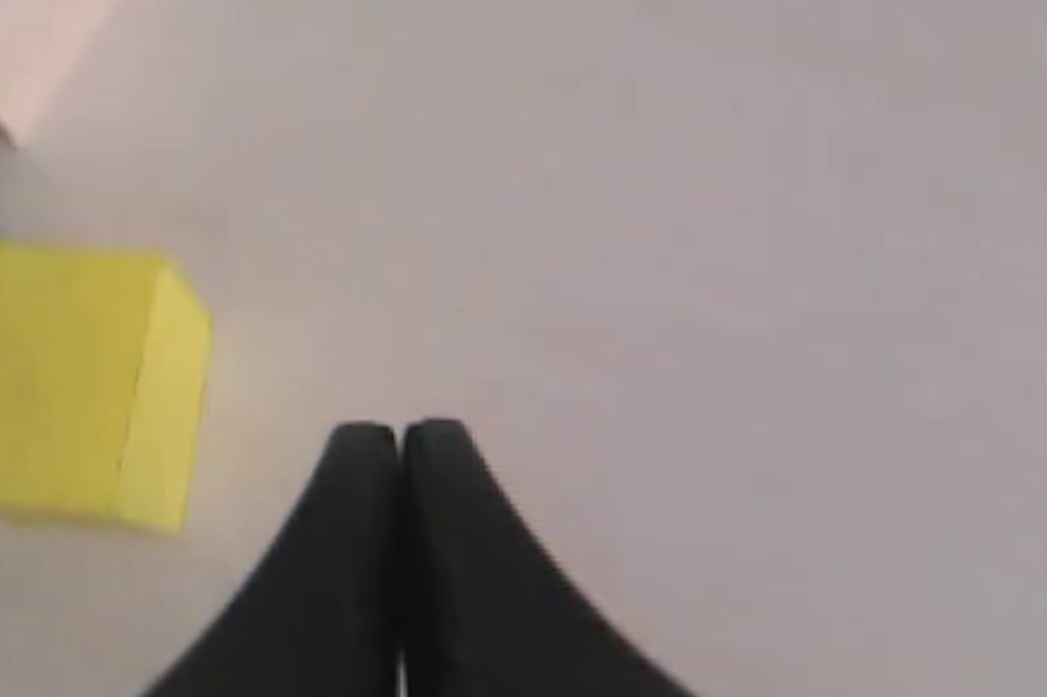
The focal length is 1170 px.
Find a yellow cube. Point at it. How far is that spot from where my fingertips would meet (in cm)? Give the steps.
Where the fingertips would meet: at (401, 514), depth ≈ 12.0 cm
Yellow cube: at (36, 373), depth ≈ 25.6 cm
Ahead = object depth - fingertip depth = 25.6 - 12.0 = 13.6 cm
Right of the fingertips ≈ -7.7 cm
Down from the fingertips ≈ 0.7 cm
Straight-line distance = sqrt(ahead^2 + right^2 + down^2) = sqrt(13.6^2 + (-7.7)^2 + 0.7^2) = 15.6 cm
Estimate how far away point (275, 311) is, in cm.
32.2
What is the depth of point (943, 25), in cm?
34.6
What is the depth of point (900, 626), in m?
0.279
